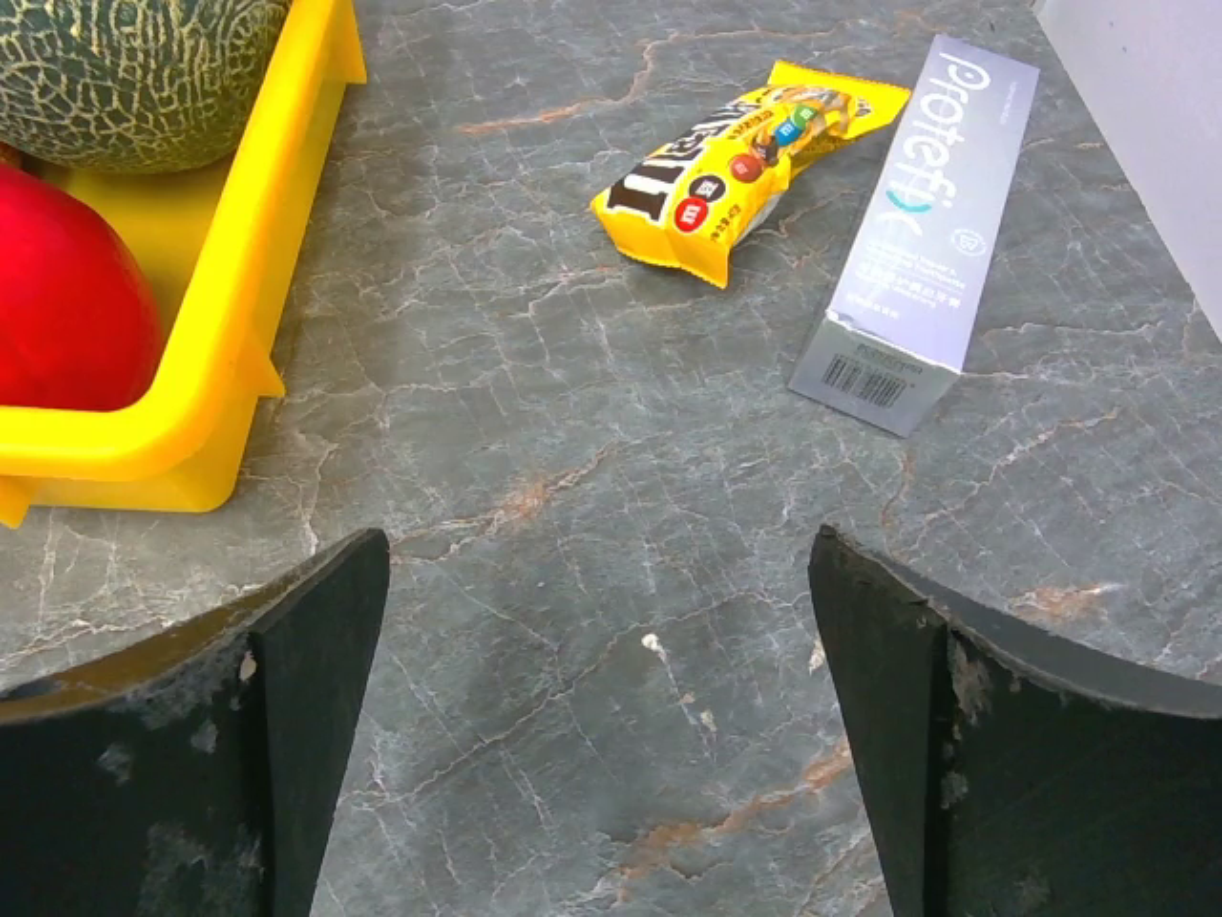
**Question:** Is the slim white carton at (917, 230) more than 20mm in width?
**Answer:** Yes

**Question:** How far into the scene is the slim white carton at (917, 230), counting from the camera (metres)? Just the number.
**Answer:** 0.242

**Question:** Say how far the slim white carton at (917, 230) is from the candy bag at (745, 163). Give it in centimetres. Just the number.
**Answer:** 6.1

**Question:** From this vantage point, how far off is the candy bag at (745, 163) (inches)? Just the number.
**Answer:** 10.0

